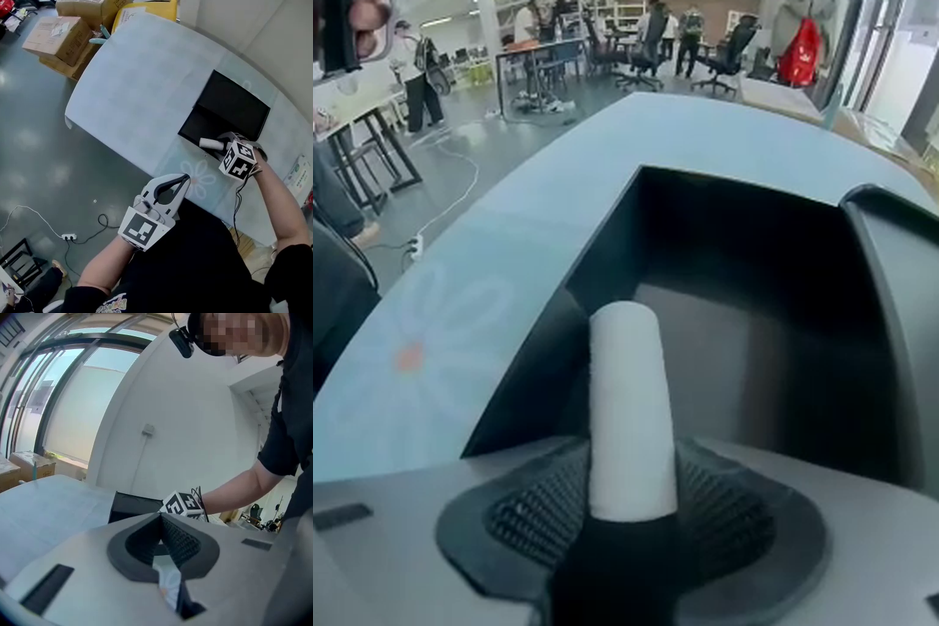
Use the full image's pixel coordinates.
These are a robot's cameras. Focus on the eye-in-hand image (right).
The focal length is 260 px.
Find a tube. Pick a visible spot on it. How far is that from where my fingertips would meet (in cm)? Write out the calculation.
Where the fingertips would meet: at (622, 437), depth: about 10.7 cm
Tube: at (632, 397), depth: about 10.6 cm
Ahead = object depth - fingertip depth = 10.6 - 10.7 = -0.1 cm
Right of the fingertips: about 0.4 cm
Down from the fingertips: about -1.8 cm
Total distance = sqrt(ahead^2 + right^2 + down^2) = sqrt((-0.1)^2 + 0.4^2 + (-1.8)^2) = 1.8 cm
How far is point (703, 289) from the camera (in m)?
0.17
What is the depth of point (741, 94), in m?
0.66
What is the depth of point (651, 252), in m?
0.18
